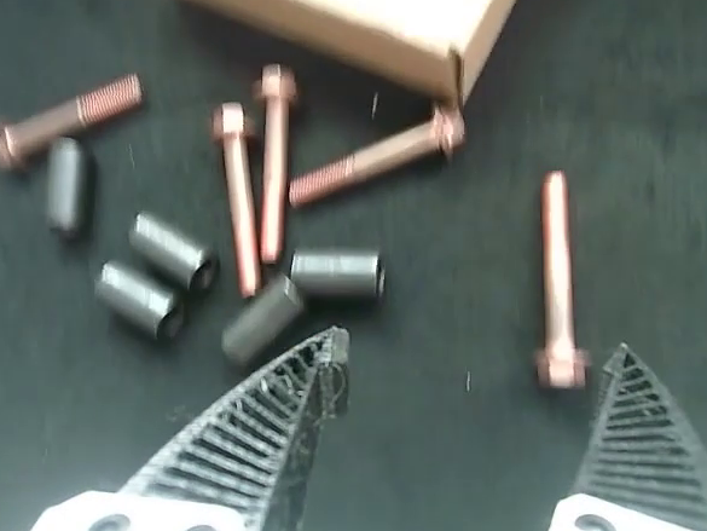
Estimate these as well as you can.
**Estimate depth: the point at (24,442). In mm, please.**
Approx. 245 millimeters

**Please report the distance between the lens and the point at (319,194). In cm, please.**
Approx. 23.2 centimeters

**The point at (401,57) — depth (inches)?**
Approx. 8.6 inches

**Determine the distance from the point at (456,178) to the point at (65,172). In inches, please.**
Approx. 6.8 inches

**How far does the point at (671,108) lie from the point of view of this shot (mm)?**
Approx. 207 millimeters

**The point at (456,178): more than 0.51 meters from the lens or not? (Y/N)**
N

